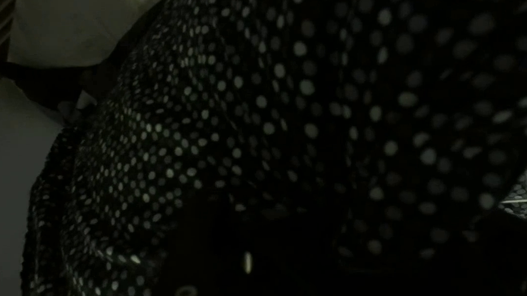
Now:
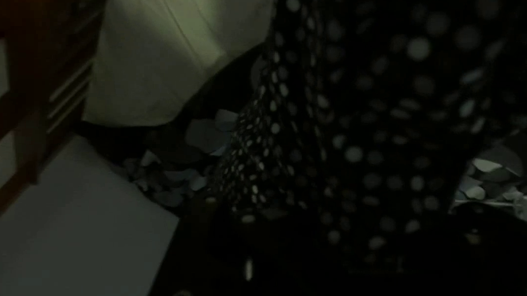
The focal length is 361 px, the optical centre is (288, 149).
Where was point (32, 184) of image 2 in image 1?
out of view
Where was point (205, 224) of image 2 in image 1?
on the gripper
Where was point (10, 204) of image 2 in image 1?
out of view
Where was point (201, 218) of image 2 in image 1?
on the gripper
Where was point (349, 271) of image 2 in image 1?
on the gripper
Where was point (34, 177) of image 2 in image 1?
out of view
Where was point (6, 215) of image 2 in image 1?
out of view
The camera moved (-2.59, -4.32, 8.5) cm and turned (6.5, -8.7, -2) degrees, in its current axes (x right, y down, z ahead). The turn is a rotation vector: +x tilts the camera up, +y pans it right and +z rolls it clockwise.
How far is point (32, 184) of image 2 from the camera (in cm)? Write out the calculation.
In image 1: out of view, so can't triangulate
Estimated depth ≈ 97.7 cm
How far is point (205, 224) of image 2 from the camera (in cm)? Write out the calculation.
In image 1: it moves with the camera, so can't triangulate
Estimated depth ≈ 11.2 cm
